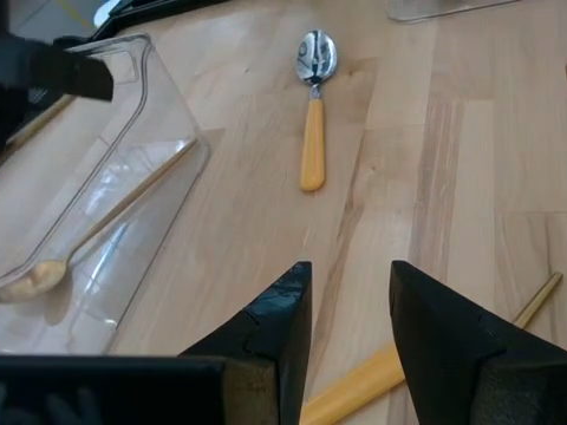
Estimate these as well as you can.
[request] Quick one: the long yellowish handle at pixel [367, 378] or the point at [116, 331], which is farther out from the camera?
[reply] The point at [116, 331]
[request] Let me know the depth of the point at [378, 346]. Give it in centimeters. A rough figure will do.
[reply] Around 20 centimeters
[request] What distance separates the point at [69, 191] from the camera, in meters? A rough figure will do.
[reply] Around 0.42 meters
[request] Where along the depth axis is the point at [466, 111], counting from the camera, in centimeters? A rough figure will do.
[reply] Around 27 centimeters
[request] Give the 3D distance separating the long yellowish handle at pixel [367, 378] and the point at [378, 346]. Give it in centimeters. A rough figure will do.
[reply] Around 2 centimeters
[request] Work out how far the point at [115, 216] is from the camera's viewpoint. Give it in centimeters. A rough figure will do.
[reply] Around 36 centimeters
